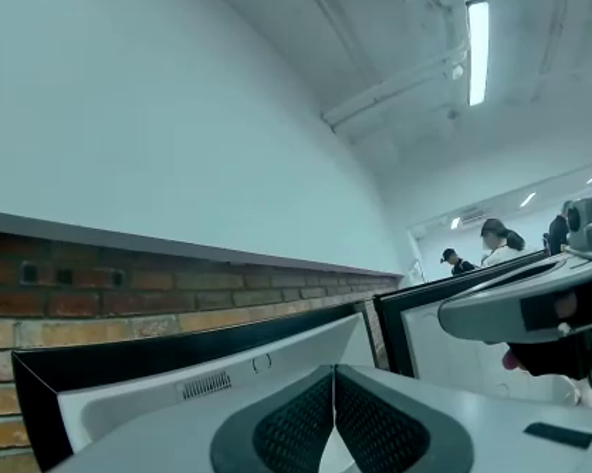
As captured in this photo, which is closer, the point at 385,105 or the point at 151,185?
the point at 151,185

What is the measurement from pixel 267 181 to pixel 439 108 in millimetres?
2463

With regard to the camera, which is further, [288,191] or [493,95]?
[493,95]

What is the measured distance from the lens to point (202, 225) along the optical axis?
50.5cm

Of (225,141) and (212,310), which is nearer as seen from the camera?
(212,310)

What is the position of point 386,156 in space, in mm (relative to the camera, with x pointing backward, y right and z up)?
(-2770, 1227, 1144)

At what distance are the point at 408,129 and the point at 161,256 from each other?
9.902ft

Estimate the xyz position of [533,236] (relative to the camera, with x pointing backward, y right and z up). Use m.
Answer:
(-2.916, 4.935, 0.187)

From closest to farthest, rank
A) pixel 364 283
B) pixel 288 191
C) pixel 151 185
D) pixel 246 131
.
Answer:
pixel 151 185 < pixel 246 131 < pixel 288 191 < pixel 364 283

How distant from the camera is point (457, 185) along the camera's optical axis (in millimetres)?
2489

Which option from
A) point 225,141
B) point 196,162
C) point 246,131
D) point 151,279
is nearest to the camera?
point 151,279

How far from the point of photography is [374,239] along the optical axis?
183.2 centimetres

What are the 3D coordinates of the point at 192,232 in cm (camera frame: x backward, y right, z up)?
(-47.6, -23.4, 1.3)

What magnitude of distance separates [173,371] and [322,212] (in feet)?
3.418

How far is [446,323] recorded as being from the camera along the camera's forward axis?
0.341ft

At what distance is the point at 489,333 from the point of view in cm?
8.0

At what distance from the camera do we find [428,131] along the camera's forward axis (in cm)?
249.1

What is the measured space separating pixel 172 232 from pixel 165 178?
12.9cm

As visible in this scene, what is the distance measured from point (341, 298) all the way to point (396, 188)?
7.757ft

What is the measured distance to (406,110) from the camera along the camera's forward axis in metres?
2.072

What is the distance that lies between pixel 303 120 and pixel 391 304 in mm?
1350

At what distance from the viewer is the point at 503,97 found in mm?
1928

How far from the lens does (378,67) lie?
68.63 inches
